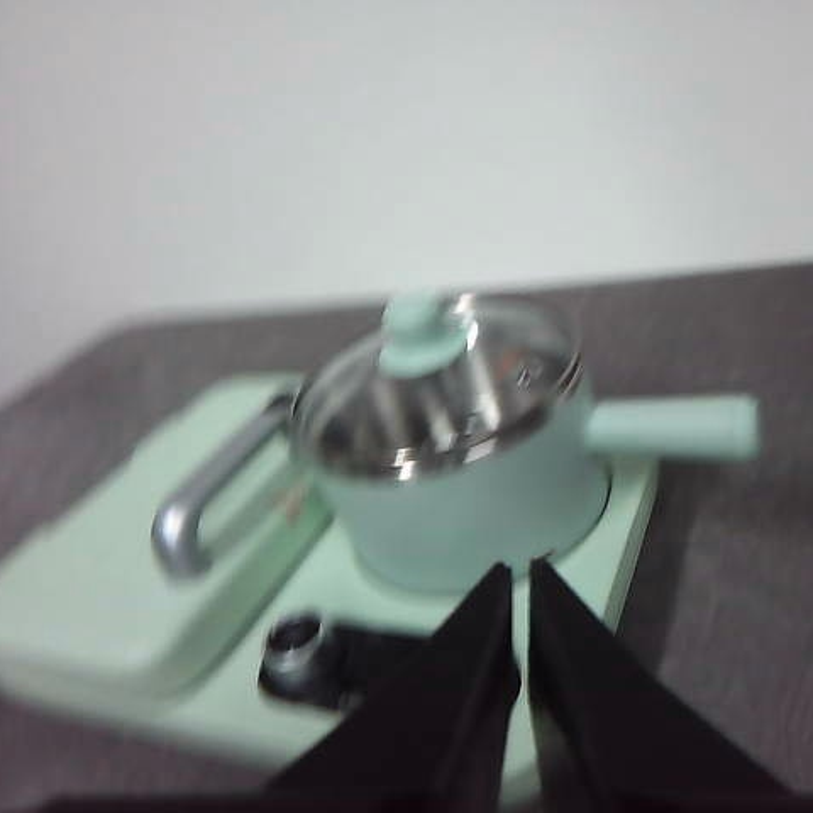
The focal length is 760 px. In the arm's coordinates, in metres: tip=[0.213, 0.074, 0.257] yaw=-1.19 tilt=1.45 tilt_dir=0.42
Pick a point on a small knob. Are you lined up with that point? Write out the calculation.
Small knob: pixel (414, 332)
Where the gripper would land, going straight down: below the picture
Gap right in the picture: about -0.066 m
Gap up in the picture: about 0.252 m
Picture right, in the arm's axes = (cos(yaw), sin(yaw)) = (cos(-1.19), sin(-1.19)) = (0.372, -0.928)
Picture up, in the arm's axes = (-sin(yaw), cos(yaw)) = (0.928, 0.372)
Move = gap right * picture right + gap up * picture up = -0.066 * (0.372, -0.928) + 0.252 * (0.928, 0.372) = (0.209, 0.155) m
Target = tip + move = (0.213, 0.074) + (0.209, 0.155) = (0.422, 0.229) m
Length of the move = sqrt(0.209^2 + 0.155^2) = 0.260 m
Lined up (within 0.02 m)? 0.260 >= 0.02, so no
